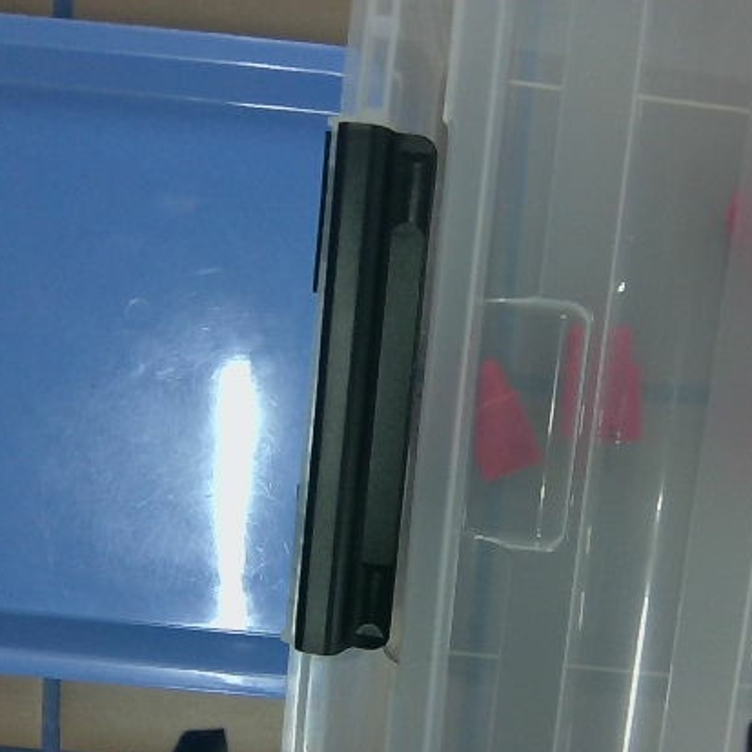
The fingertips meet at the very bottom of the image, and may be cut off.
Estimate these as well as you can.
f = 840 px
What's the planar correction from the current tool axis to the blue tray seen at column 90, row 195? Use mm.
left: 184 millimetres, then up: 152 millimetres
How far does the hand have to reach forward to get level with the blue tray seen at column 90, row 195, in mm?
about 295 millimetres
